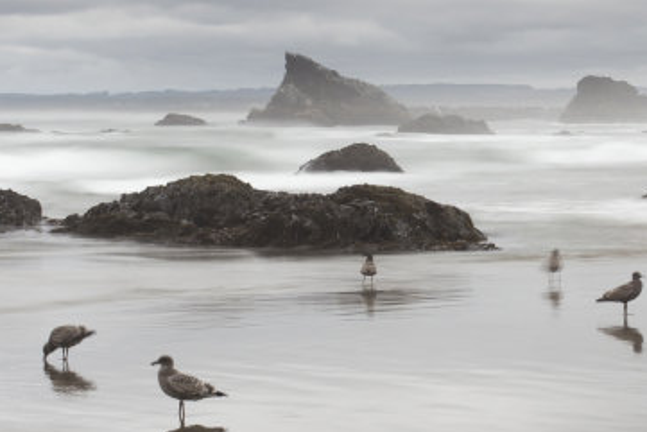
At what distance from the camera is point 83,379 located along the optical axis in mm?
14056

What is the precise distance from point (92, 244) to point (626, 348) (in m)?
16.4

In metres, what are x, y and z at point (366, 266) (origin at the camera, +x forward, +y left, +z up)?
(21.54, -0.68, -0.79)

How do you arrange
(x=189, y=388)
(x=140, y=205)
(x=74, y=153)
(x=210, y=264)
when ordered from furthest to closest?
(x=74, y=153) > (x=140, y=205) > (x=210, y=264) > (x=189, y=388)

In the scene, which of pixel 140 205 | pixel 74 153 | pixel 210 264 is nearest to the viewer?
pixel 210 264

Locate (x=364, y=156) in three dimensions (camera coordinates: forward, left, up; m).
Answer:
(52.66, -1.58, 2.27)

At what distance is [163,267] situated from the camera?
25.1 metres

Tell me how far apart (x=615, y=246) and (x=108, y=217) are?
1143cm

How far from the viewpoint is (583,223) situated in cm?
3639

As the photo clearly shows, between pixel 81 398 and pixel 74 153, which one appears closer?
pixel 81 398

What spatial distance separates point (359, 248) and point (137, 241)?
532 centimetres

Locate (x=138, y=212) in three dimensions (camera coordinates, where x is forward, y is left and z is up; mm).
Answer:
(31168, 4159, 84)

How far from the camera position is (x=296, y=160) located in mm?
70905

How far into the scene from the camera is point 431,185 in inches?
2238

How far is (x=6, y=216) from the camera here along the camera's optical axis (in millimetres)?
34019

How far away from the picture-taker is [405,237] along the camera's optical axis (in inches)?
1095

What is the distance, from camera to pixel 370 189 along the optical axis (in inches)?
1155

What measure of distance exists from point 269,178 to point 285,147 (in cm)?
2059

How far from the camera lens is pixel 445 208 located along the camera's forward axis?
29122mm

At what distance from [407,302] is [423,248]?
305 inches

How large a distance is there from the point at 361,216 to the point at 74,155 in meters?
46.1

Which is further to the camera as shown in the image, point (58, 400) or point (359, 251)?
point (359, 251)

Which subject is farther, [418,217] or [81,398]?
[418,217]
